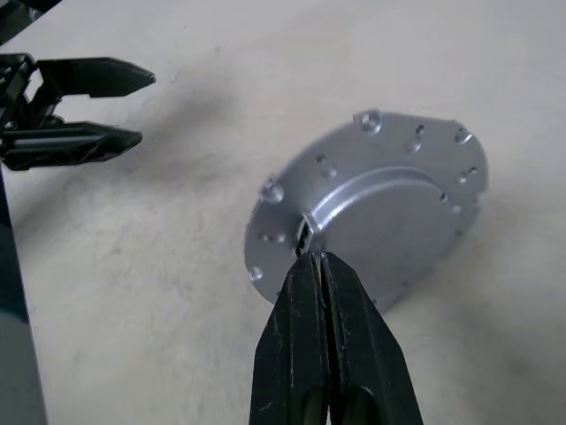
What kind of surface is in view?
It is a plain, pale, off-white surface.
What's the distance between the surface at (260,383) and the surface at (374,219)? (Unit: m) Tell me briefly.
Somewhere around 0.064 m.
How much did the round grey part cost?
Can't tell from the photo
What's the spatial distance between the lid @ (370,204) and the surface at (370,328)? (Unit: m) Answer in a sentence.
They're about 0.045 m apart.
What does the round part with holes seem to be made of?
Grey metal, by the look of it
